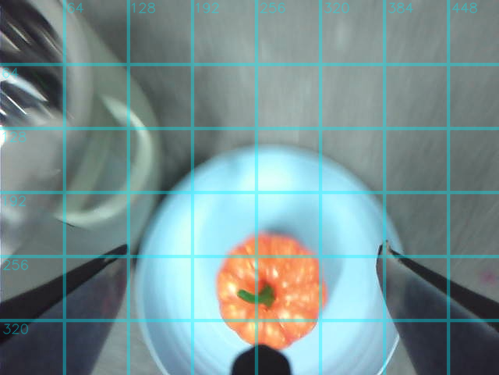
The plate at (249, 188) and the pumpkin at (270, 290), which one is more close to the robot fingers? pumpkin
